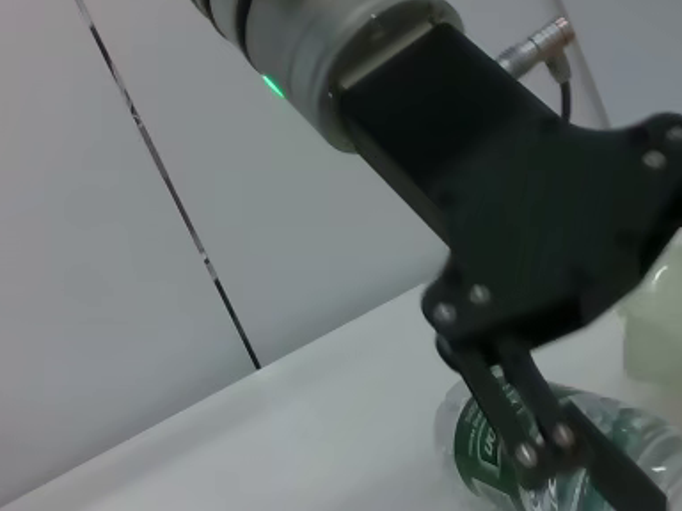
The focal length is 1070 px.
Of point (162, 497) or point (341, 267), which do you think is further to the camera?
point (341, 267)

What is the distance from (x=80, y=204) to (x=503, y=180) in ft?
1.866

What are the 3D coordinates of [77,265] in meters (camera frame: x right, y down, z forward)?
(-0.197, 0.007, 0.820)

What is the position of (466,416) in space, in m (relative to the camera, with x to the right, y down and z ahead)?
(0.055, 0.070, 0.467)

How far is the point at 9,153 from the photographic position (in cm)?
79.8

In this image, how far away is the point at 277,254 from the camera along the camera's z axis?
0.875m

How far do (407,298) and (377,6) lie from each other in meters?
0.538

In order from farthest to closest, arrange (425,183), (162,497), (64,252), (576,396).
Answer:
1. (64,252)
2. (162,497)
3. (576,396)
4. (425,183)

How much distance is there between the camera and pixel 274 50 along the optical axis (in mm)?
366

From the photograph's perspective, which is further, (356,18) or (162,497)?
(162,497)

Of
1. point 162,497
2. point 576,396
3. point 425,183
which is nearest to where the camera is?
point 425,183

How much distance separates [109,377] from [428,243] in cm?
28.1

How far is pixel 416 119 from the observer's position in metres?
0.326

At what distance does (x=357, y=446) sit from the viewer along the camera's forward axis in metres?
0.629

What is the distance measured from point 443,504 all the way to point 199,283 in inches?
15.27

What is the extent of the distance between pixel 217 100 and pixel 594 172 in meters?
0.586

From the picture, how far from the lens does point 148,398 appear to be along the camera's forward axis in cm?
84.8

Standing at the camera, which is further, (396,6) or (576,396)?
(576,396)

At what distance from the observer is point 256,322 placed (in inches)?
34.55

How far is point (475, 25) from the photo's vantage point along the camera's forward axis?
0.890m

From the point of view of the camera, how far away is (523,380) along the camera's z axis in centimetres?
27.6

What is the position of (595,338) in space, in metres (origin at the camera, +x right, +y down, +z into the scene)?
(0.152, 0.049, 0.633)

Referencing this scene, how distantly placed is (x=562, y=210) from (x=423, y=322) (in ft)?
1.670
